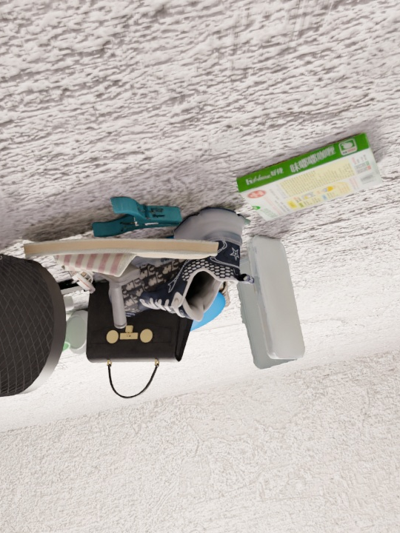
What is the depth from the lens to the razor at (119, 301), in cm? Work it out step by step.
Edge pixels: (108, 274), (122, 328)
Actual size across the view ~ 8.4 cm
Size in the image = sqrt((122 - 108)**2 + (328 - 274)**2) = 56 px
Focal length ~ 680 px
Depth = focal length * actual size / size in the image = 680 * 8.4 / 56 = 102.0 cm
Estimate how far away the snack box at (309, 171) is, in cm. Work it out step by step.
Edge pixels: (244, 199), (374, 156)
Actual size across the view ~ 18.1 cm
Size in the image = sqrt((374 - 244)**2 + (199 - 156)**2) = 137 px
Depth = focal length * actual size / size in the image = 680 * 18.1 / 137 = 89.8 cm
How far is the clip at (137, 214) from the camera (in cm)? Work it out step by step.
Edge pixels: (92, 223), (180, 209)
Actual size across the view ~ 11.7 cm
Size in the image = sqrt((180 - 92)**2 + (223 - 209)**2) = 89 px
Depth = focal length * actual size / size in the image = 680 * 11.7 / 89 = 89.4 cm
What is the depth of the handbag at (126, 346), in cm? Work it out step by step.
Edge pixels: (87, 321), (192, 322)
Actual size across the view ~ 17.5 cm
Size in the image = sqrt((192 - 87)**2 + (322 - 321)**2) = 105 px
Depth = focal length * actual size / size in the image = 680 * 17.5 / 105 = 113.3 cm
